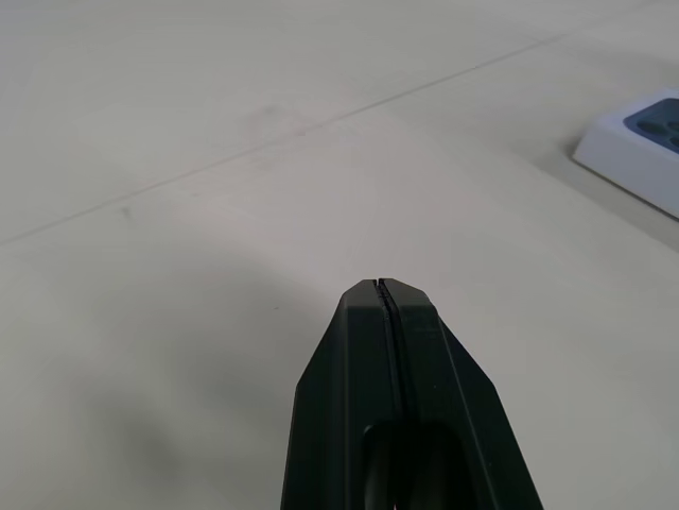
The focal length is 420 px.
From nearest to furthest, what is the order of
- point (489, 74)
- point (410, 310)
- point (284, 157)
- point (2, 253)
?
point (410, 310)
point (2, 253)
point (284, 157)
point (489, 74)

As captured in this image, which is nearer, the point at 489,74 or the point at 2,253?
the point at 2,253

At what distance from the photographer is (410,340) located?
6.7 cm

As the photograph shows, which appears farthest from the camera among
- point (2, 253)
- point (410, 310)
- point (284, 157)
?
point (284, 157)

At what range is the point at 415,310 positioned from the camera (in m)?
0.07

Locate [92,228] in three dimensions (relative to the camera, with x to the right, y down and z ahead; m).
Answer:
(-0.112, -0.013, 0.188)

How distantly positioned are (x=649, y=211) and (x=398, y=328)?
0.730 feet

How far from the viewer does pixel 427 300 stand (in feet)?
0.26

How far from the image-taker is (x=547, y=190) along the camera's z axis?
22.7 centimetres

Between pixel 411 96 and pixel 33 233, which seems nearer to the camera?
pixel 33 233

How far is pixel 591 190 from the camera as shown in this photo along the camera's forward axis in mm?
231

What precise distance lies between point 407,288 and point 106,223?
16.2 cm

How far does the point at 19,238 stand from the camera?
182 mm

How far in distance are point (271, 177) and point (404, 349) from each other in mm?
168

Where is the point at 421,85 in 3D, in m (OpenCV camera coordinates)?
(0.057, -0.120, 0.292)

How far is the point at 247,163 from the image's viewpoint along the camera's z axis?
22.5 centimetres

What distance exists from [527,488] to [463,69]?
12.44 inches

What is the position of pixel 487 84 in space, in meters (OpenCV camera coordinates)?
(0.106, -0.124, 0.299)

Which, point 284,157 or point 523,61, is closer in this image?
point 284,157

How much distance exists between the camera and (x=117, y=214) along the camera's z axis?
0.639ft

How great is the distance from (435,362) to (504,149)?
21.8cm

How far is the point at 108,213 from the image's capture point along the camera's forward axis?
0.20m

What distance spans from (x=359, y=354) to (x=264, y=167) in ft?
0.57
